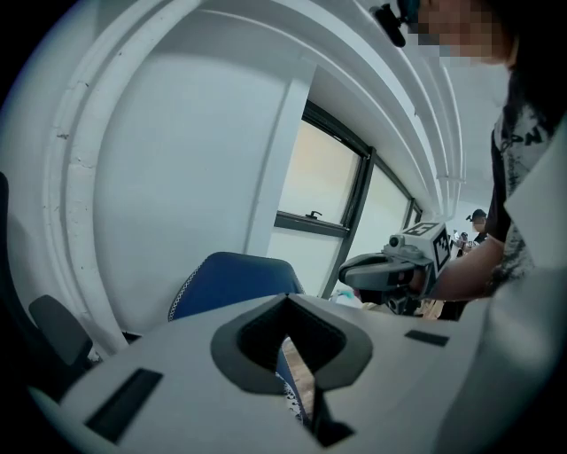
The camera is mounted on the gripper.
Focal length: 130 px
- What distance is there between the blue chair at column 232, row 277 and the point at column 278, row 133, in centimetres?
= 56.2
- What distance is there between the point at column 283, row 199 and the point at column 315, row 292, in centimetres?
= 106.7
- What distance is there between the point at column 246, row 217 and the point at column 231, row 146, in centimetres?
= 29.0
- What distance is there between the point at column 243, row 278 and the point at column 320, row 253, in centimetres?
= 95.6
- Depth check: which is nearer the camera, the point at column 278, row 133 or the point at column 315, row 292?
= point at column 278, row 133
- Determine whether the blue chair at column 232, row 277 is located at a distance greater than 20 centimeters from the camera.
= Yes.
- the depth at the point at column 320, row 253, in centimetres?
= 121.9
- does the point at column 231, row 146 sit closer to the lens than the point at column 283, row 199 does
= Yes.
